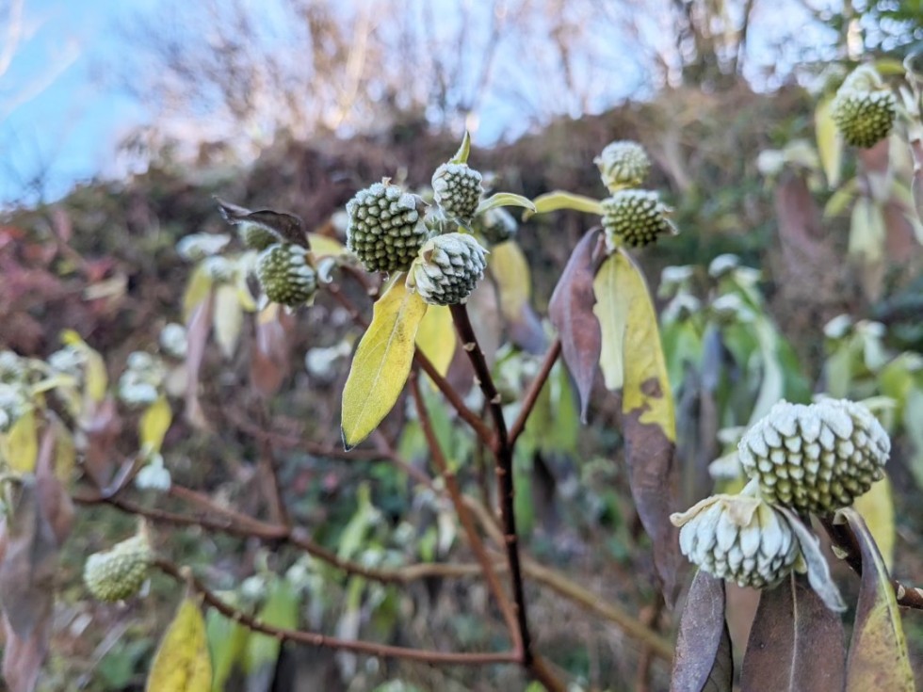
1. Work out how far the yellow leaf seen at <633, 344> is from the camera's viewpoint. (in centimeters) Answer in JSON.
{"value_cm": 28.6}
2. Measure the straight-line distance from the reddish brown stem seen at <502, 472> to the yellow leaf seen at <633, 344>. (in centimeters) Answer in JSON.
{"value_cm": 6.0}
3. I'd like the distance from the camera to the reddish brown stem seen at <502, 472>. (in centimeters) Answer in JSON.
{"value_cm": 29.8}
